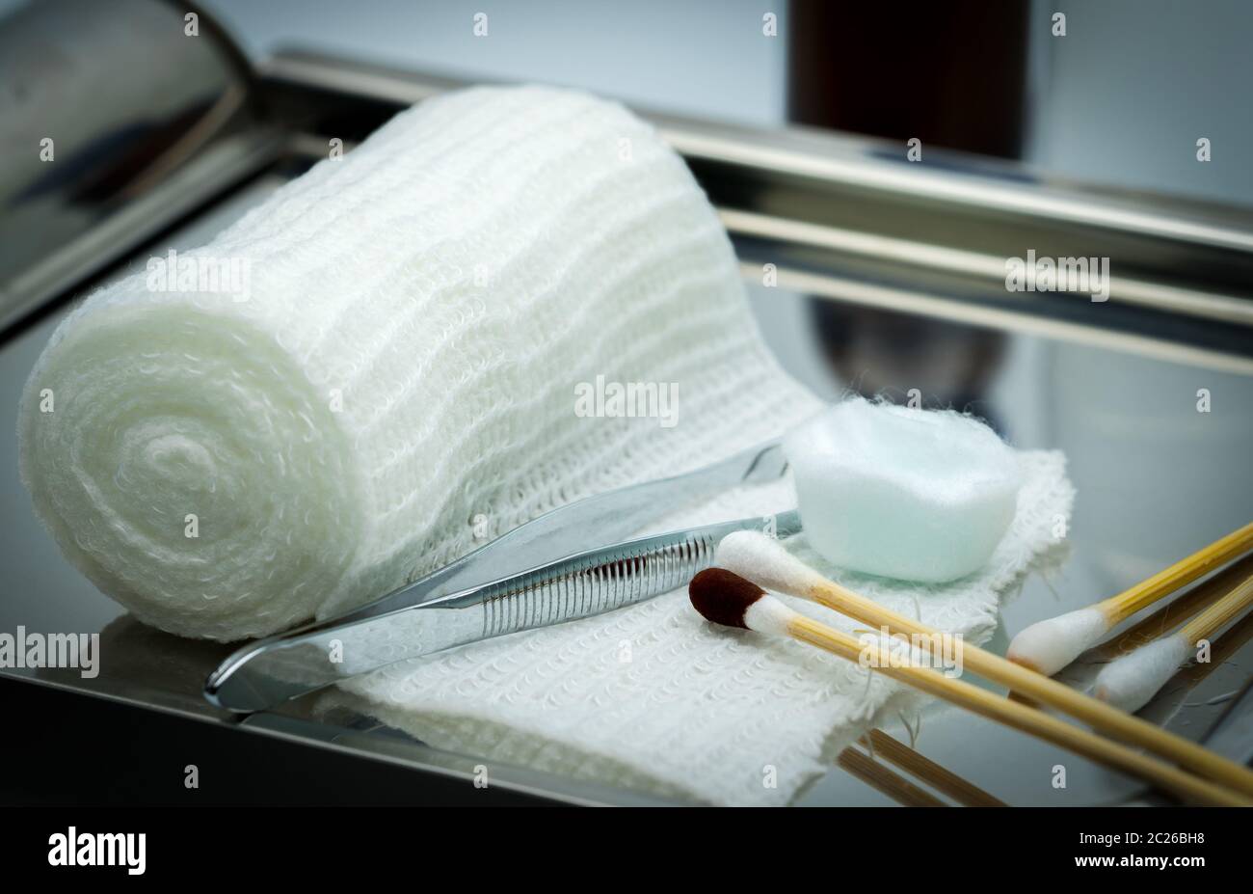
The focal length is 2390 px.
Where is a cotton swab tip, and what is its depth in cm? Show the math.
Location: (1057, 639)
Endpoints: (1010, 660), (1106, 619)
Apparent size = √((1106 - 1010)² + (660 - 619)²) = 104 px
Actual size ≈ 1.3 cm
Depth = focal length × actual size / apparent size = 2390 × 1.3 / 104 = 29.9 cm
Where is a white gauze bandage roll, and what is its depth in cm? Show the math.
Location: (388, 364)
Endpoints: (44, 521), (708, 213)
Apparent size = √((708 - 44)² + (521 - 213)²) = 732 px
Actual size ≈ 9.5 cm
Depth = focal length × actual size / apparent size = 2390 × 9.5 / 732 = 31.0 cm
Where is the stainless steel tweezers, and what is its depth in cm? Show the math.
Location: (510, 587)
Endpoints: (209, 697), (786, 467)
Apparent size = √((786 - 209)² + (697 - 467)²) = 621 px
Actual size ≈ 8.0 cm
Depth = focal length × actual size / apparent size = 2390 × 8.0 / 621 = 30.8 cm
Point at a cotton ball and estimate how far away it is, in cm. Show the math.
Location: (903, 491)
Endpoints: (788, 460), (1014, 510)
Apparent size = √((1014 - 788)² + (510 - 460)²) = 231 px
Actual size ≈ 3.1 cm
Depth = focal length × actual size / apparent size = 2390 × 3.1 / 231 = 32.1 cm
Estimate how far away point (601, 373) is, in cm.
35.4
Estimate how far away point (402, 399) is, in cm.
30.4
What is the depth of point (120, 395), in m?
0.299
